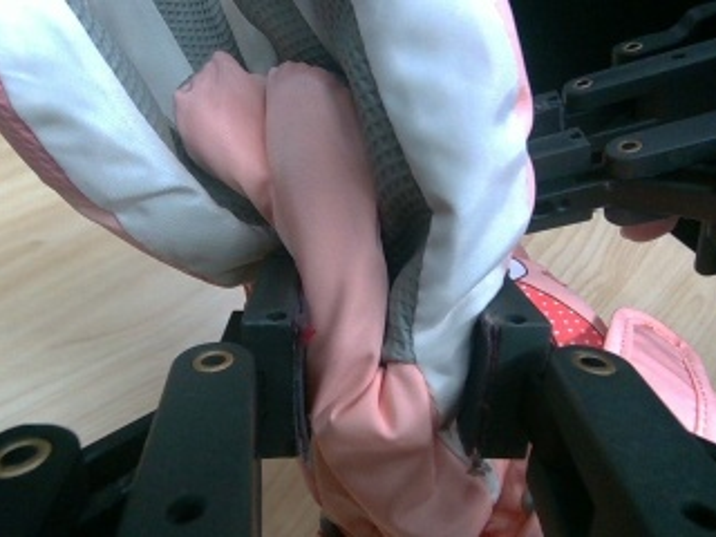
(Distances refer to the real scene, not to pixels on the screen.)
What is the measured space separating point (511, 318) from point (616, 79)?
0.317ft

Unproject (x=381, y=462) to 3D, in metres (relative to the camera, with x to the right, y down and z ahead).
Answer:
(0.004, 0.034, 0.086)

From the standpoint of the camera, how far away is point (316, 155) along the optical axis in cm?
8.2

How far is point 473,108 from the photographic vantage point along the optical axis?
0.069 m

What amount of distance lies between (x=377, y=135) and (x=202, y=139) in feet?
0.107

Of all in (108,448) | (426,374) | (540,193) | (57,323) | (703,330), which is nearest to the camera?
(108,448)

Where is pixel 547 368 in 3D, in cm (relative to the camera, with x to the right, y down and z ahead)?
(2.8, 1.5, 7.5)

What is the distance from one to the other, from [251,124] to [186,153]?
0.049 feet

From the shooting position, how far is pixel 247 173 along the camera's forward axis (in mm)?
86

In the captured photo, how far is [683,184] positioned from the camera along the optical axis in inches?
4.42

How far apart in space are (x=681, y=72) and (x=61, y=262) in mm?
268

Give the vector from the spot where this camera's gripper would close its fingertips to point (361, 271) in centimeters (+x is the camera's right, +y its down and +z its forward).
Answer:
(-0.2, -0.7, -3.0)

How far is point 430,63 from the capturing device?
67mm

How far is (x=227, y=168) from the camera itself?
0.087 m

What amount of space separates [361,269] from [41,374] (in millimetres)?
197

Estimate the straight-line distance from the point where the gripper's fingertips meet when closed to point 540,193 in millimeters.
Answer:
52

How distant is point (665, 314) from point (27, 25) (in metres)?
0.402

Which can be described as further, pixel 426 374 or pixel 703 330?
pixel 703 330

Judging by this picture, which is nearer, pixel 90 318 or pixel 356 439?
pixel 356 439

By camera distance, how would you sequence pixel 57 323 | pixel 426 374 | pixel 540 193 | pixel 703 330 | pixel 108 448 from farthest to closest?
pixel 703 330 > pixel 57 323 > pixel 540 193 > pixel 426 374 > pixel 108 448

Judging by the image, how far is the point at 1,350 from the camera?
21.0cm

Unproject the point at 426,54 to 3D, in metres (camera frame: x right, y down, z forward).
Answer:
(0.009, -0.029, 0.067)

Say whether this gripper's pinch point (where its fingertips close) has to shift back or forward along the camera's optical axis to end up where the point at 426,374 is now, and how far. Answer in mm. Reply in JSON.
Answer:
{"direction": "back", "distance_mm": 29}

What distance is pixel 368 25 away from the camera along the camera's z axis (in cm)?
6.7

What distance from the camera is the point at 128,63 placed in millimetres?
82

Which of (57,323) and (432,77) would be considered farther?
(57,323)

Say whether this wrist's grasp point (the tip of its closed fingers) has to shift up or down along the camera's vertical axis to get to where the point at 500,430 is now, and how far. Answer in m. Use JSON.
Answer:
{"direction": "down", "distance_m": 0.020}
